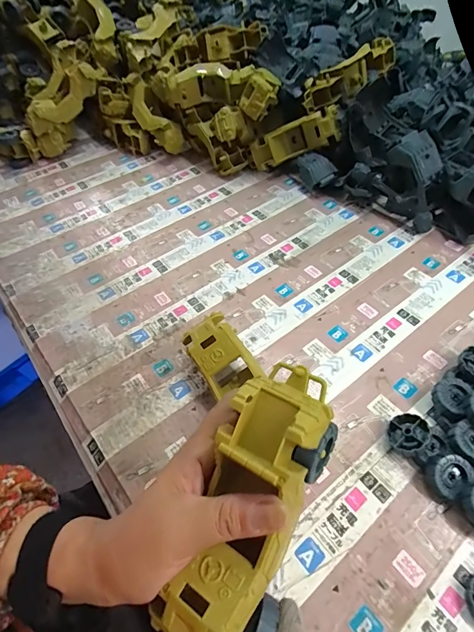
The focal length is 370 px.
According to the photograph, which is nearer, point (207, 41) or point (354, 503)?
point (354, 503)

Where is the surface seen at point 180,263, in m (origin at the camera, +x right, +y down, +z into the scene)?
(-0.083, -0.078, 0.546)

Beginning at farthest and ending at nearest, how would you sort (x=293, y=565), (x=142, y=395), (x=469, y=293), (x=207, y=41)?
(x=207, y=41) > (x=469, y=293) > (x=142, y=395) > (x=293, y=565)

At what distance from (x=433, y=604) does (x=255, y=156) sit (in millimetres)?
637

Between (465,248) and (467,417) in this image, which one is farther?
(465,248)

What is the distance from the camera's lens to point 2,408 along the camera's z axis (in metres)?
1.20

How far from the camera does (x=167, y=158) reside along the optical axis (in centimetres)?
75.6

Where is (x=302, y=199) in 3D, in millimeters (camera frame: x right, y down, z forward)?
(113, -201, 634)

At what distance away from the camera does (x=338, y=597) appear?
29.3 cm

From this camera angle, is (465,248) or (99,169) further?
(99,169)

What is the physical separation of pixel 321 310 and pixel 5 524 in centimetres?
37.7

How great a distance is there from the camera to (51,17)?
0.79 metres

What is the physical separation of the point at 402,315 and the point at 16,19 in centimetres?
96.8

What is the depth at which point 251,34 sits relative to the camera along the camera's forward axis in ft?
2.22

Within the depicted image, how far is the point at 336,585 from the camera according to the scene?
29.7 centimetres

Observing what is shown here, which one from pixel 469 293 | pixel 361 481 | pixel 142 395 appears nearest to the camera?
pixel 361 481

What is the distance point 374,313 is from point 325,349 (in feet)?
0.28

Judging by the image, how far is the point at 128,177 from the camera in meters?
0.72

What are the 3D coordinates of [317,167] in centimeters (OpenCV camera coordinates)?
(13.6, -25.1, 62.2)

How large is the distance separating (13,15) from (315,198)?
0.75m

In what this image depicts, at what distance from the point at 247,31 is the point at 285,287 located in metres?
0.51

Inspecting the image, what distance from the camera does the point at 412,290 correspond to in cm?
48.6

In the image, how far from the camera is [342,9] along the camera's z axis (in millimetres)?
751
